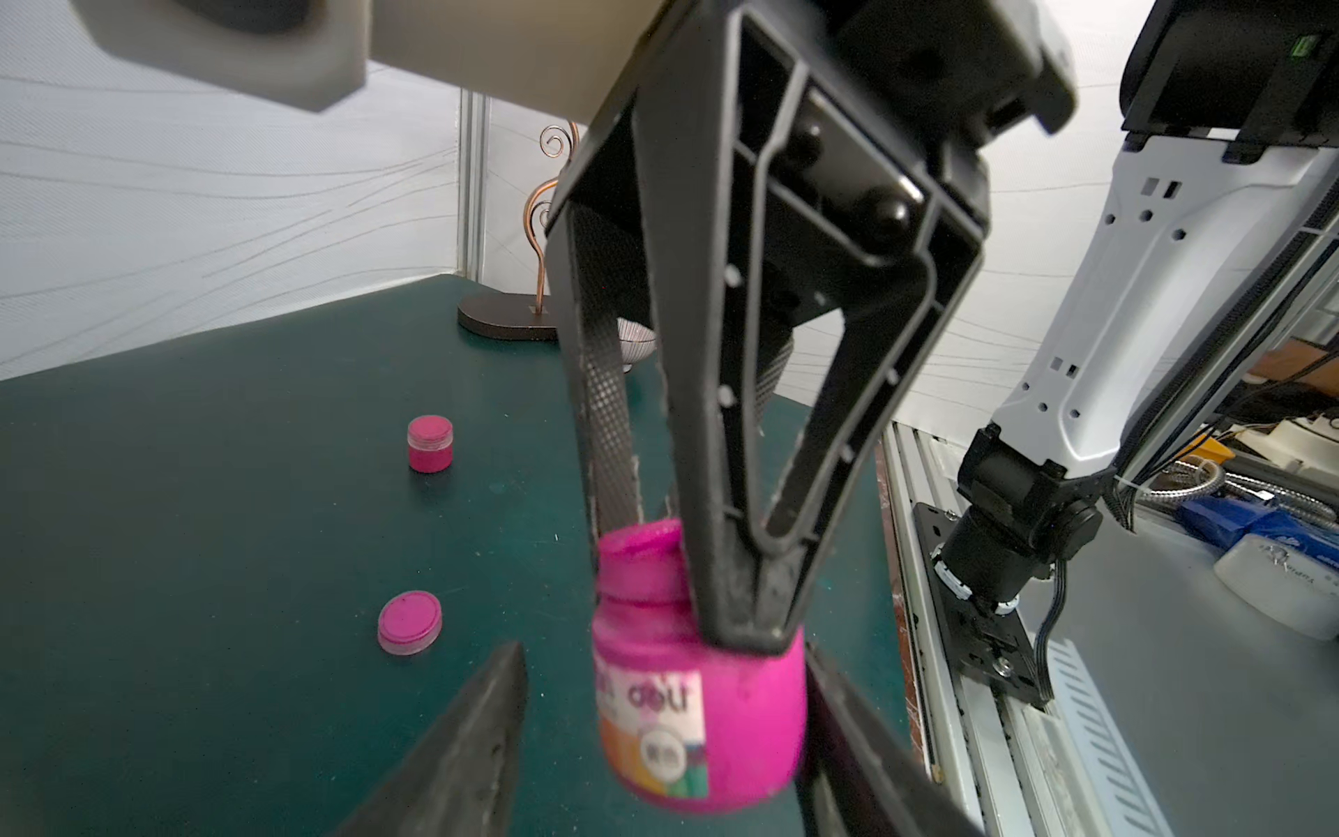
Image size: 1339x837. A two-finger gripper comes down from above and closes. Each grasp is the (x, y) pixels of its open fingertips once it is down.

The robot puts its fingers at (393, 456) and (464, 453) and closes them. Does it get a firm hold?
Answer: Yes

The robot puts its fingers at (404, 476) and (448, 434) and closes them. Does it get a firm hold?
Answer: Yes

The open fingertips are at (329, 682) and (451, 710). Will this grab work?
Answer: No

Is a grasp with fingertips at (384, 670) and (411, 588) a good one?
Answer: Yes

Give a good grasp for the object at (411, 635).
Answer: [[355, 639], [461, 614]]

